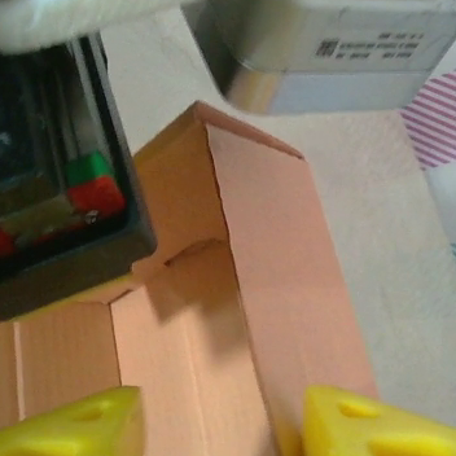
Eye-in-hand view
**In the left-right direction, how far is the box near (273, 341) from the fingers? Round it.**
My estimate is 0.01 m to the right.

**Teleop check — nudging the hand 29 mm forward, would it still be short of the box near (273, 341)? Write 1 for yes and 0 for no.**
0

